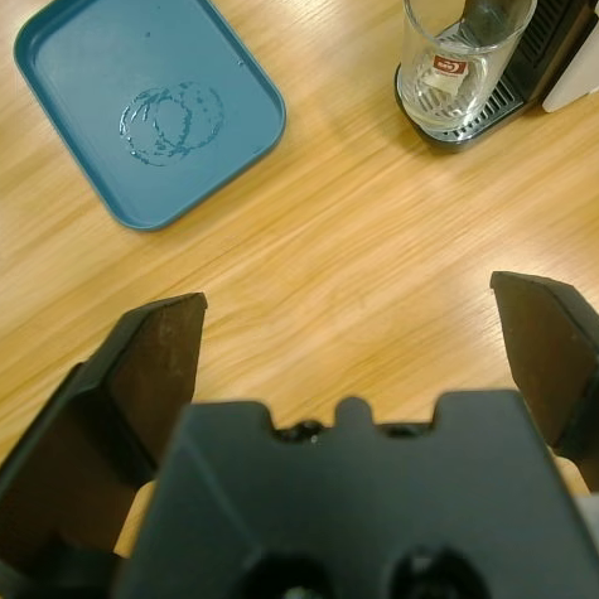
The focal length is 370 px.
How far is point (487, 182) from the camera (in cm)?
30.1
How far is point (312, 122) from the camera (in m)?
0.312
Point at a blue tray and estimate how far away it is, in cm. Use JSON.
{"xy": [155, 95], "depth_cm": 31.9}
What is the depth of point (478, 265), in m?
0.298
